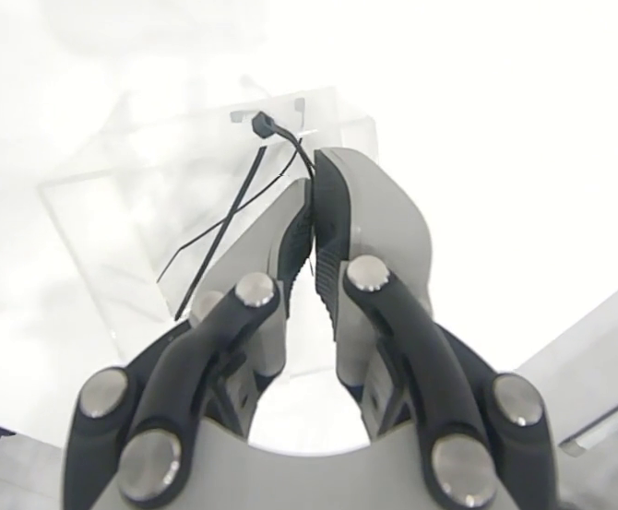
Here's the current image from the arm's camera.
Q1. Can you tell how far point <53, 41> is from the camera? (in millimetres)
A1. 122

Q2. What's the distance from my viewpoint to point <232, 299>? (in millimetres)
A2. 86

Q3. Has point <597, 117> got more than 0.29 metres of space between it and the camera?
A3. No.

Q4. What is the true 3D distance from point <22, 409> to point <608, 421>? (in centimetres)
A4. 183

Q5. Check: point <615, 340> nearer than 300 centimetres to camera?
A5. Yes.

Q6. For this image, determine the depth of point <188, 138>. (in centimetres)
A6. 15

